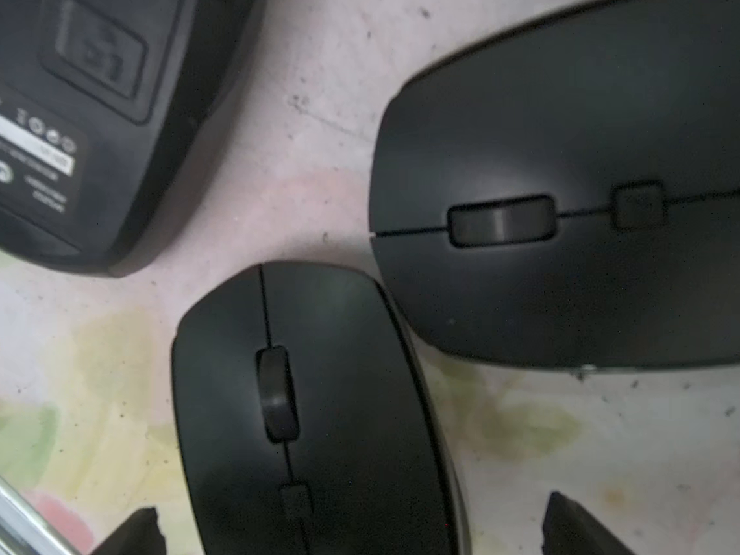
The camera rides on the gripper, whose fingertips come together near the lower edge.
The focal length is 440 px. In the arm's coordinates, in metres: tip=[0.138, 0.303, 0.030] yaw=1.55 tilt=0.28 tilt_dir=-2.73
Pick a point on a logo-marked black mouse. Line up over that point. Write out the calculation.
Logo-marked black mouse: at (73, 17)
Spot straight below the gripper: (352, 530)
Error right in the picture: about -0.044 m
Error up in the picture: about 0.093 m
Picture right, in the arm's axes = (cos(yaw), sin(yaw)) = (cos(1.55), sin(1.55)) = (0.021, 1.000)
Picture up, in the arm's axes = (-sin(yaw), cos(yaw)) = (-1.000, 0.021)
Move = error right * picture right + error up * picture up = -0.044 * (0.021, 1.000) + 0.093 * (-1.000, 0.021) = (-0.094, -0.042) m
Goal = tip + move = (0.138, 0.303) + (-0.094, -0.042) = (0.044, 0.261) m
Distance to move = sqrt((-0.094)^2 + (-0.042)^2) = 0.103 m
Already lined up (within 0.02 m)? 0.103 >= 0.02, so no
